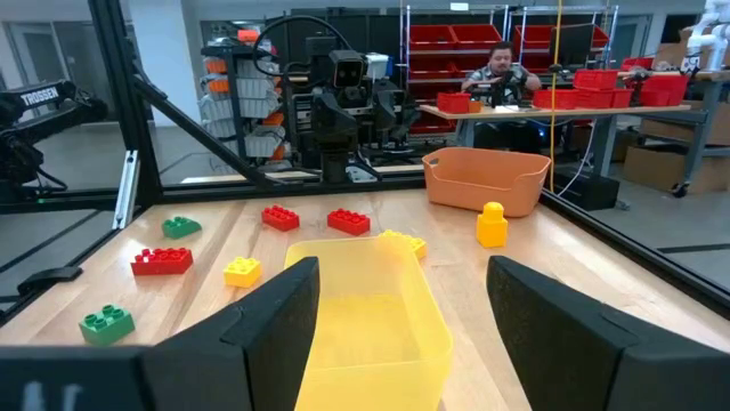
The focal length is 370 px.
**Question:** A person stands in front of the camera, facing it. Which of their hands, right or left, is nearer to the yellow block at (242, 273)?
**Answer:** right

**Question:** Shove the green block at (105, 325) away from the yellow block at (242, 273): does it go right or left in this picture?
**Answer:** left

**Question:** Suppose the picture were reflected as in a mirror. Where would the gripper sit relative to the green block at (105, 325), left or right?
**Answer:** left

